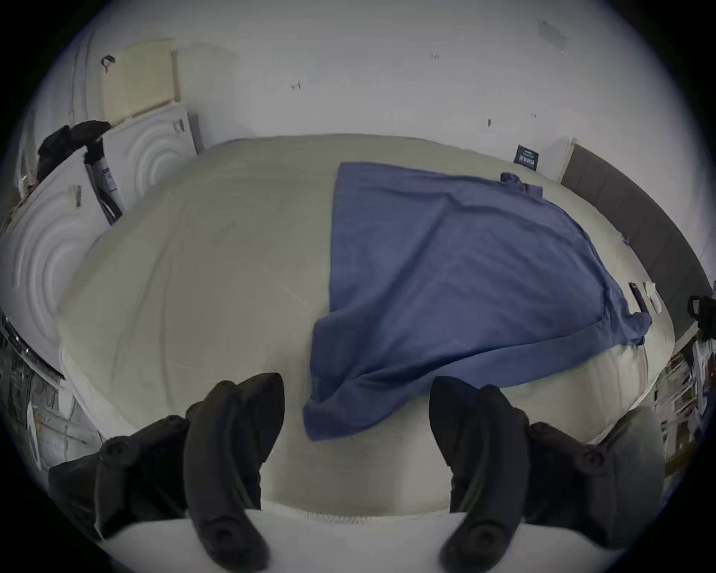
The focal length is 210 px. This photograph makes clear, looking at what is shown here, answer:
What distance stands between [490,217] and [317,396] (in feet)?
1.258

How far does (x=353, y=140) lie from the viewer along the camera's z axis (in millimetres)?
695

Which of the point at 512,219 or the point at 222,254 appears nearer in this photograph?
the point at 222,254

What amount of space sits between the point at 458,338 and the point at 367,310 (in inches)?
3.60

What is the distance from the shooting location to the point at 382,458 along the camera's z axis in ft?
0.391

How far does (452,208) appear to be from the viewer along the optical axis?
327 millimetres

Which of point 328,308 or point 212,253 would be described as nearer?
point 328,308

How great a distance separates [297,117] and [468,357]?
47.15 inches

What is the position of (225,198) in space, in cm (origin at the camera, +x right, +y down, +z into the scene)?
(-27.1, -18.2, 35.2)

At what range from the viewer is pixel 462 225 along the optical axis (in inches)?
12.08

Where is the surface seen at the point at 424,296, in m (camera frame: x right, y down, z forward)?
(0.068, 0.009, 0.212)

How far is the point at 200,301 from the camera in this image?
19.9 centimetres

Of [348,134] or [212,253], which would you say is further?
[348,134]

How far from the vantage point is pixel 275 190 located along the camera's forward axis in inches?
14.23

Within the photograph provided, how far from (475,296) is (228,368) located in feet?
0.862

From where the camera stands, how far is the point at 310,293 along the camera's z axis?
21.2 centimetres

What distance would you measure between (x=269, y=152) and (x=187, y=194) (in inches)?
12.43

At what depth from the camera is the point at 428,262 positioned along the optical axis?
24.6 centimetres

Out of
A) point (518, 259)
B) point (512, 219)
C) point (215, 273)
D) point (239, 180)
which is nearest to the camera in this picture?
point (215, 273)

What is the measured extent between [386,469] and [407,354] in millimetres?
95

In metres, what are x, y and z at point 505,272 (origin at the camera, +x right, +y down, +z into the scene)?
(0.201, -0.020, 0.244)

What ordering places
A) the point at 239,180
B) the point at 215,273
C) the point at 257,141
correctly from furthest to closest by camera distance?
the point at 257,141, the point at 239,180, the point at 215,273

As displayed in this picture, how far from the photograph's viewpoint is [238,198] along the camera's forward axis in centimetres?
34.7
